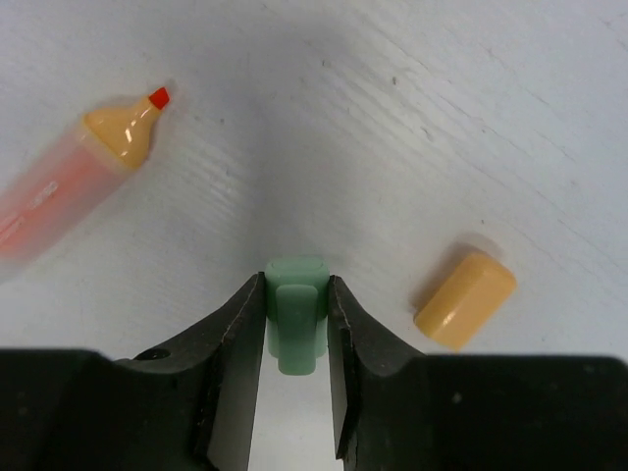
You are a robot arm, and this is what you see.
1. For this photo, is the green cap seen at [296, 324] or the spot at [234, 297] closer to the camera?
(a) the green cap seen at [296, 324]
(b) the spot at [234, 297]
(b) the spot at [234, 297]
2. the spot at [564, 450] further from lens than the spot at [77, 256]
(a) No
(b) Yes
(a) No
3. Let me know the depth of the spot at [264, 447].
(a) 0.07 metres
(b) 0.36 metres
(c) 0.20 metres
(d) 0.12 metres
(c) 0.20 metres
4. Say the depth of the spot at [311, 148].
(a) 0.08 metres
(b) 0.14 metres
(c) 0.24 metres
(b) 0.14 metres
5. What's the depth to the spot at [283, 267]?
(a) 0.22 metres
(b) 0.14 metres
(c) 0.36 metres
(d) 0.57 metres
(b) 0.14 metres
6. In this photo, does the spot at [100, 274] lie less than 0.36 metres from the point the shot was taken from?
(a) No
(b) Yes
(b) Yes
